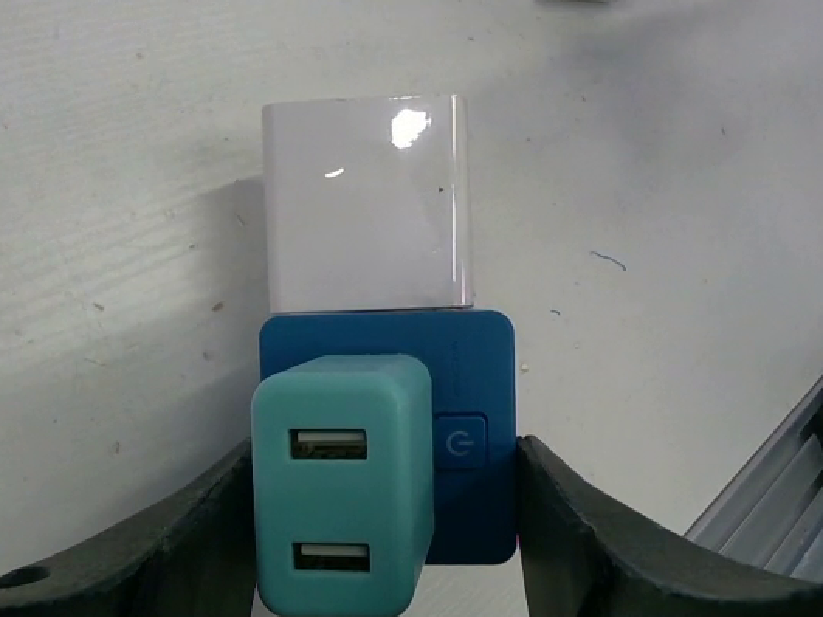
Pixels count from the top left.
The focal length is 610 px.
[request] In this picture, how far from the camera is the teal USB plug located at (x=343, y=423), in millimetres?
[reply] 104 millimetres.
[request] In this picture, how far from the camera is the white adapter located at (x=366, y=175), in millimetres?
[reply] 146 millimetres.
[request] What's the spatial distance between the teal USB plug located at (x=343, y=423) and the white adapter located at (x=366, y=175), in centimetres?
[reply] 6.8 centimetres.
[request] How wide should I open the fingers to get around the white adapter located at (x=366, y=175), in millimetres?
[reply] 49 millimetres.
